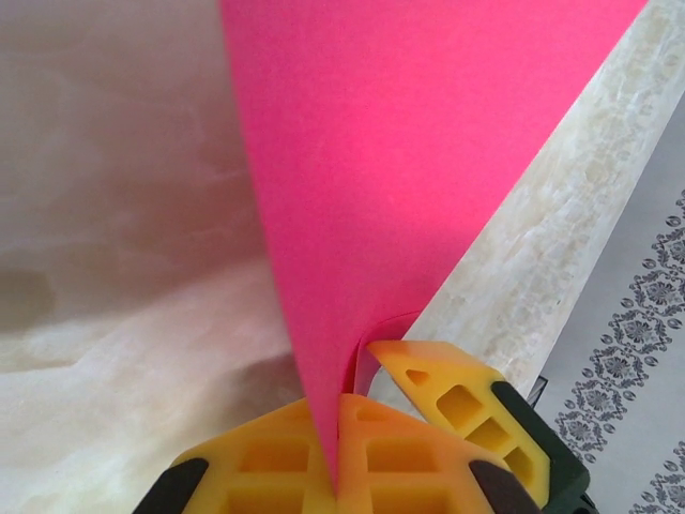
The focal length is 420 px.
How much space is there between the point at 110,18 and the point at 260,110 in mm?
35

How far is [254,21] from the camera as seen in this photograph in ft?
0.288

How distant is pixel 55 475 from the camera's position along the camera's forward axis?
0.335 feet

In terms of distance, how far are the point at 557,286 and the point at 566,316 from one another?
0.144 metres

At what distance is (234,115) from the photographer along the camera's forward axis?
94 millimetres

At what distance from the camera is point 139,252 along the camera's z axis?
93 millimetres

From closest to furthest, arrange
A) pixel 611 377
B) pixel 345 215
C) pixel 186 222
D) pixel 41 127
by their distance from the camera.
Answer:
pixel 41 127 → pixel 186 222 → pixel 345 215 → pixel 611 377

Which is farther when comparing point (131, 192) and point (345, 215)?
point (345, 215)

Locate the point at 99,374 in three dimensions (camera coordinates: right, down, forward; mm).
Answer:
(-56, 27, 99)

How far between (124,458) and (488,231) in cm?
19.3

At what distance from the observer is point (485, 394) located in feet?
0.354

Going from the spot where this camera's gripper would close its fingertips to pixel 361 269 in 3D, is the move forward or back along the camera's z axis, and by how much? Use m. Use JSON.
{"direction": "forward", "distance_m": 0.041}

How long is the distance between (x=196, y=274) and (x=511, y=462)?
9.5 centimetres

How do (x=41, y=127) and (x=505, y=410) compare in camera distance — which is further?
(x=505, y=410)

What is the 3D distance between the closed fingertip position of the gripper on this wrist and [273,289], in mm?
47

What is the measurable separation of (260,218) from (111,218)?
3.7cm

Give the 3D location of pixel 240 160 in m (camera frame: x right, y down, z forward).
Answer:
(-0.023, -0.024, 0.100)

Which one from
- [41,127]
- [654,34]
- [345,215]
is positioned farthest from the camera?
[654,34]

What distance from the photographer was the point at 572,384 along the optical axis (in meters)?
0.617

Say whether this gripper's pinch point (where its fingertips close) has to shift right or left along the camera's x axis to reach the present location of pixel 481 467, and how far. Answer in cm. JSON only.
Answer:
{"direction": "right", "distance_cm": 2.1}

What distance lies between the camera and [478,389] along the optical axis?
0.108 m

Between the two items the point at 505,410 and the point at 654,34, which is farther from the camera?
the point at 654,34

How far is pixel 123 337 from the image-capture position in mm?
99

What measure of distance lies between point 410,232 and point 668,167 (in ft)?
1.783

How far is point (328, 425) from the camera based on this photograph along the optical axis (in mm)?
72

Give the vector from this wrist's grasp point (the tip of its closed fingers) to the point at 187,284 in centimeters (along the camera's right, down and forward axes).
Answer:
(-3.8, -2.8, 1.1)

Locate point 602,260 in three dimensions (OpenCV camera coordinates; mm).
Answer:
(366, 0, 573)
